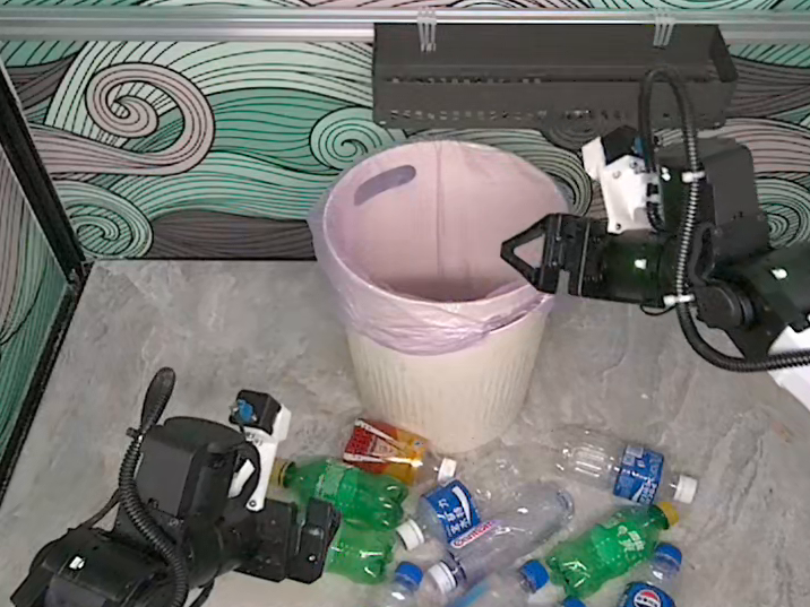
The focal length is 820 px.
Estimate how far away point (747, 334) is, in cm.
55.9
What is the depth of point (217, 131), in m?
1.112
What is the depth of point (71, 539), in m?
0.521
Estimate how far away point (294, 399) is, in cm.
108.2
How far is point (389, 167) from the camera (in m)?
0.952
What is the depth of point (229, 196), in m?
1.195
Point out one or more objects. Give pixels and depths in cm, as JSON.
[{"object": "clear Ganten bottle white cap", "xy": [496, 516], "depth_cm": 92.3}, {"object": "cream ribbed waste bin", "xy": [481, 399], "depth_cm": 93.1}]
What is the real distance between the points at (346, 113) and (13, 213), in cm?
47.4
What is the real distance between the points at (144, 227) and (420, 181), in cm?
49.2
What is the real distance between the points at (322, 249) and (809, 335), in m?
0.491
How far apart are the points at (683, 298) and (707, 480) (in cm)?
48.9
